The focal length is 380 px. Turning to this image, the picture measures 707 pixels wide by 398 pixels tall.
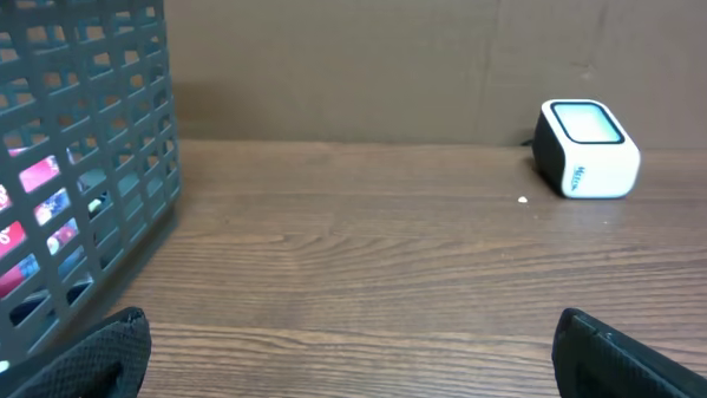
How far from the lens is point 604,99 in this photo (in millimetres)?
578

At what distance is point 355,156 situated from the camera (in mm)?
575

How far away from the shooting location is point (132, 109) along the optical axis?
290mm

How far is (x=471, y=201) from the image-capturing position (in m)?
0.471

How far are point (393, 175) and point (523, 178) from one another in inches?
6.87

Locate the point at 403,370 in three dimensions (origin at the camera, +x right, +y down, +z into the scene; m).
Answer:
(0.035, 0.121, 0.273)

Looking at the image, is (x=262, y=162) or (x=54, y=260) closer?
(x=54, y=260)

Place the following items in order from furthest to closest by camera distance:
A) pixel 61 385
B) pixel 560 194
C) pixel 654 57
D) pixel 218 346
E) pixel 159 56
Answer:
pixel 654 57
pixel 560 194
pixel 159 56
pixel 218 346
pixel 61 385

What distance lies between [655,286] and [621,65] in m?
0.358

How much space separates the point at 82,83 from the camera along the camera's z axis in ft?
0.766

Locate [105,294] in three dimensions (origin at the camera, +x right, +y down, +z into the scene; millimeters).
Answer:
(-205, 79, 311)

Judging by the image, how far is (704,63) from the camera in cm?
54.7

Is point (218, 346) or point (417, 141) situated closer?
point (218, 346)

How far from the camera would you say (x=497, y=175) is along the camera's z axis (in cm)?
52.9

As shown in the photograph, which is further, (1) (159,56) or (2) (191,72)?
(2) (191,72)

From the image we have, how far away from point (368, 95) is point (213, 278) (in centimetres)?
36.8

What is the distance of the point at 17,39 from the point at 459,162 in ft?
1.627

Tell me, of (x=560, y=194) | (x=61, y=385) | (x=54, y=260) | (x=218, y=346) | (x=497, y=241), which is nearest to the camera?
(x=61, y=385)

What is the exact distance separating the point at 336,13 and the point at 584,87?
0.381 m

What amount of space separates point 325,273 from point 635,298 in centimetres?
27.2

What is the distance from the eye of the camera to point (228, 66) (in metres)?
0.578

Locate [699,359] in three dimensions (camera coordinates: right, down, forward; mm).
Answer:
(252, 117, 284)

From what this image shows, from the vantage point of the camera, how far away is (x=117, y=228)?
0.955 feet
